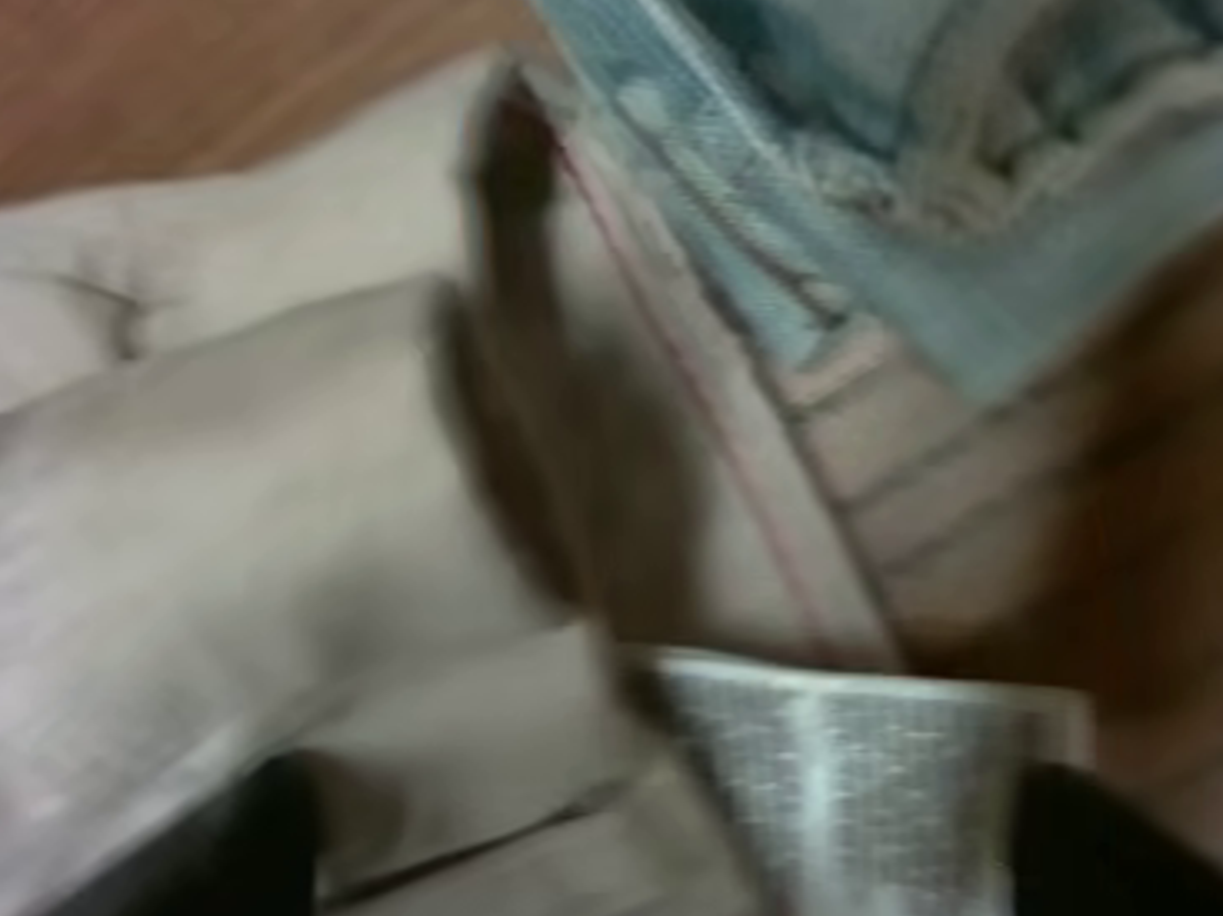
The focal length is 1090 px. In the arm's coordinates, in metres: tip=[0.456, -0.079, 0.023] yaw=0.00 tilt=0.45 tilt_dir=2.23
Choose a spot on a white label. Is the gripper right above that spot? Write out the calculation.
White label: at (888, 794)
Spot straight below the gripper: (711, 742)
Error right in the image ≈ 0.019 m
Error up in the image ≈ -0.004 m
Image right, in the arm's axes = (cos(yaw), sin(yaw)) = (cos(0.00), sin(0.00)) = (1.000, 0.000)
Image up, in the arm's axes = (-sin(yaw), cos(yaw)) = (0.000, 1.000)
Move = error right * image right + error up * image up = 0.019 * (1.000, 0.000) + (-0.004) * (0.000, 1.000) = (0.019, -0.004) m
New position = tip + move = (0.456, -0.079) + (0.019, -0.004) = (0.475, -0.083) m
Distance to move = sqrt(0.019^2 + (-0.004)^2) = 0.019 m
Lined up (within 0.02 m)? 0.019 < 0.02, so yes
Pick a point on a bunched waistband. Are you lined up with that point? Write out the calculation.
Bunched waistband: at (104, 524)
Spot straight below the gripper: (711, 742)
Error right in the image ≈ -0.054 m
Error up in the image ≈ 0.024 m
Image right, in the arm's axes = (cos(yaw), sin(yaw)) = (cos(0.00), sin(0.00)) = (1.000, 0.000)
Image up, in the arm's axes = (-sin(yaw), cos(yaw)) = (0.000, 1.000)
Move = error right * image right + error up * image up = -0.054 * (1.000, 0.000) + 0.024 * (0.000, 1.000) = (-0.054, 0.024) m
New position = tip + move = (0.456, -0.079) + (-0.054, 0.024) = (0.402, -0.055) m
Distance to move = sqrt((-0.054)^2 + 0.024^2) = 0.059 m
Lined up (within 0.02 m)? 0.059 >= 0.02, so no
